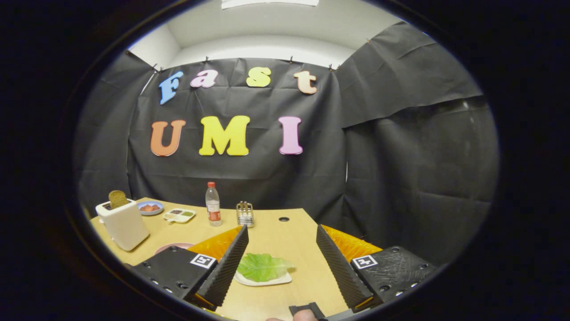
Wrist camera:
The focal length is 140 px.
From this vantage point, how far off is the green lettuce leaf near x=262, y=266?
278 mm

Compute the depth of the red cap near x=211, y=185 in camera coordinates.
549 mm

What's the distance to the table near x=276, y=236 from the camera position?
508 mm

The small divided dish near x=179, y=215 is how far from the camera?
529 mm

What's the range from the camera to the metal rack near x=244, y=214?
575 mm

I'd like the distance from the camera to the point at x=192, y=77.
793 mm

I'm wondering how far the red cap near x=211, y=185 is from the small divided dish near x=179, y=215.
316 mm

